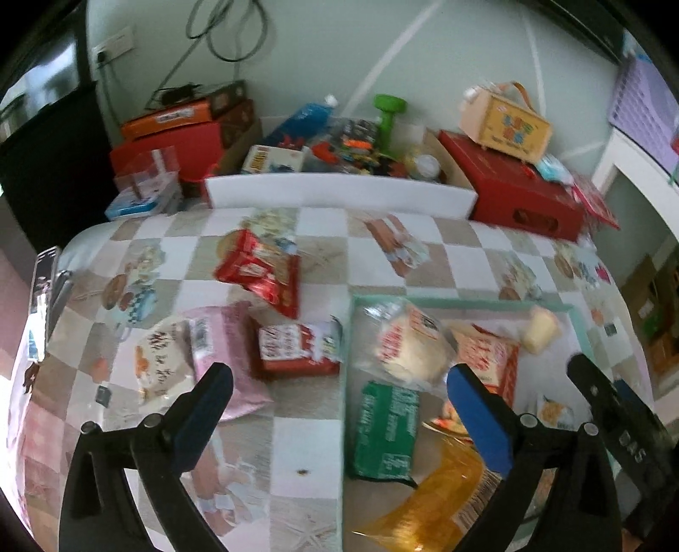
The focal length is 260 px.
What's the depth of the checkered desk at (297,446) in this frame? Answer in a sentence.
Measured from the camera, the checkered desk at (297,446) is 17.5 centimeters away.
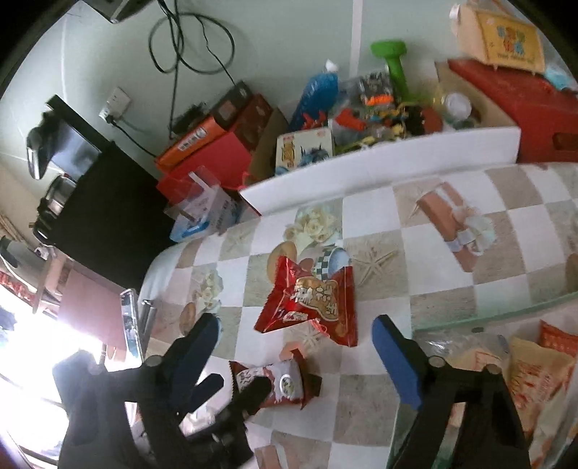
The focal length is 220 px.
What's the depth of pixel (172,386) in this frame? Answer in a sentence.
Measured from the camera, pixel (172,386) is 6.1 centimeters away.
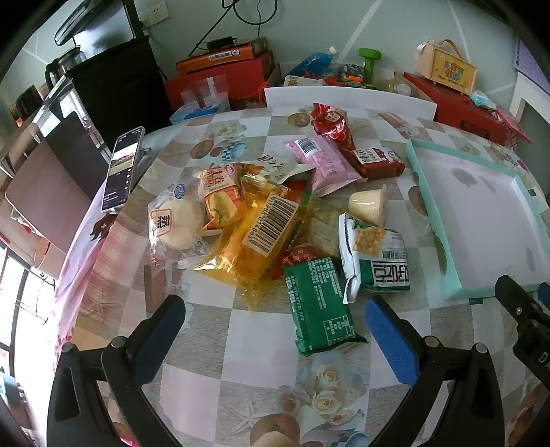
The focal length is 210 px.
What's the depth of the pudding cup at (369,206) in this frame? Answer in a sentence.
Measured from the camera, the pudding cup at (369,206) is 18.5 centimeters away.
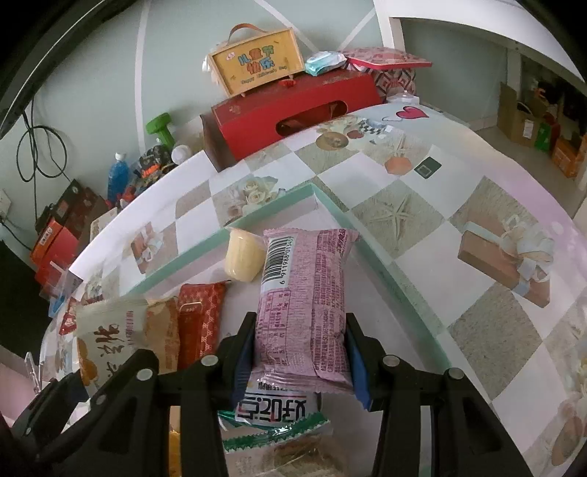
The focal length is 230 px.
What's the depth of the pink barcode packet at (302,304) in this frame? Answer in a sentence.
Measured from the camera, the pink barcode packet at (302,304) is 10.0 centimeters away.
